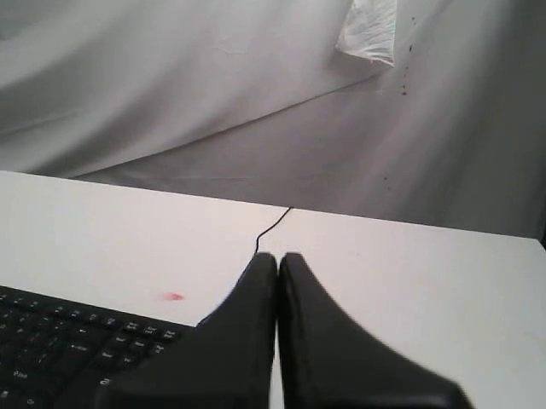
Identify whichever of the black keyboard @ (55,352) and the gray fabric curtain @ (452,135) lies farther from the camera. The gray fabric curtain is more distant.
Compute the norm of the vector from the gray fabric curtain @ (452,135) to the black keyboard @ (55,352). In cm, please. Somewhere around 110.4 cm.
